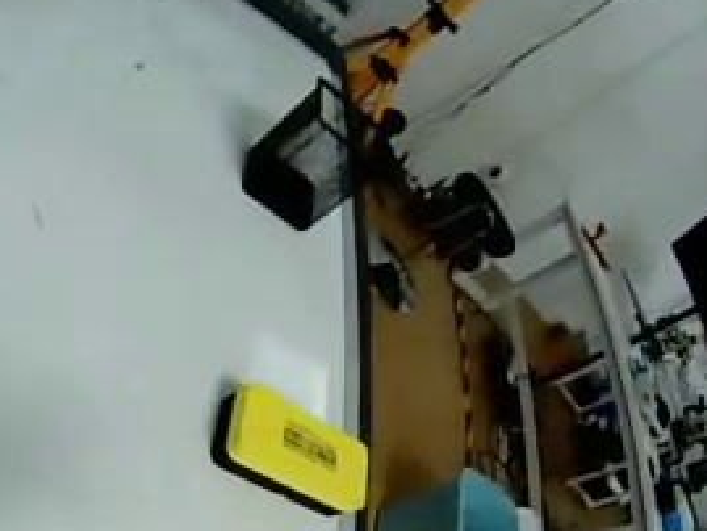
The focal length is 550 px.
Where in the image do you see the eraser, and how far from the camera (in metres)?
(293, 450), 0.314 metres

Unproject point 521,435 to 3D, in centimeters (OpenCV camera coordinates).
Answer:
(88.2, 78.2, 261.7)

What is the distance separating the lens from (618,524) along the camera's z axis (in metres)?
3.491

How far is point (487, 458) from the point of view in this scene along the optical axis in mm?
2290

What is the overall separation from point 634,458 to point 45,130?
1.869m

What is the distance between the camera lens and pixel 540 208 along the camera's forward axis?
3.269 m

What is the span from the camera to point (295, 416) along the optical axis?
329mm

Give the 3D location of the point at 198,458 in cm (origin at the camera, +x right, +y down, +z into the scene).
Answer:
(-8.5, 10.9, 29.0)

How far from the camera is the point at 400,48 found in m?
1.952

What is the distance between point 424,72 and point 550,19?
727mm

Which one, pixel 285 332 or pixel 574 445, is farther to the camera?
pixel 574 445

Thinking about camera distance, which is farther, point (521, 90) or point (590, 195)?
point (590, 195)

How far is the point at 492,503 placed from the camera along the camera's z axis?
4.989ft

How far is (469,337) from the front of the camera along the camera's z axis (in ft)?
8.809

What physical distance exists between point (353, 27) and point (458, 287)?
1370mm

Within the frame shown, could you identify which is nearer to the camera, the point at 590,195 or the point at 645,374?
the point at 645,374

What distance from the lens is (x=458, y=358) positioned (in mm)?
2489

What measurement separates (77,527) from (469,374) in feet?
7.921
